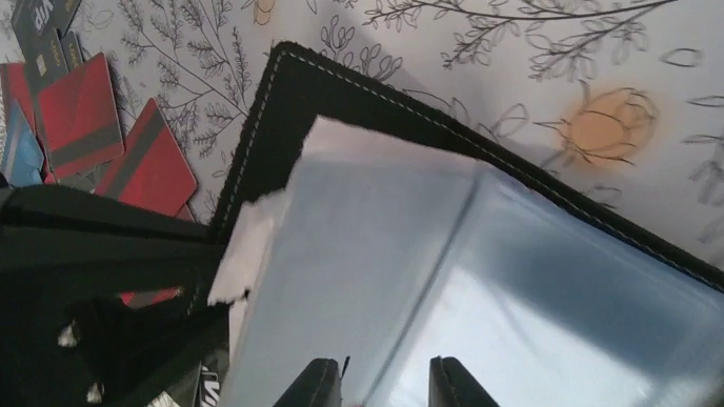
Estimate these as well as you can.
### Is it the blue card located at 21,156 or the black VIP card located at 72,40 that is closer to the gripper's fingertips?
black VIP card

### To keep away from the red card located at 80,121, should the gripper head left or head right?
right

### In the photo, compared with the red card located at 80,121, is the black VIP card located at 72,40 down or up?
up

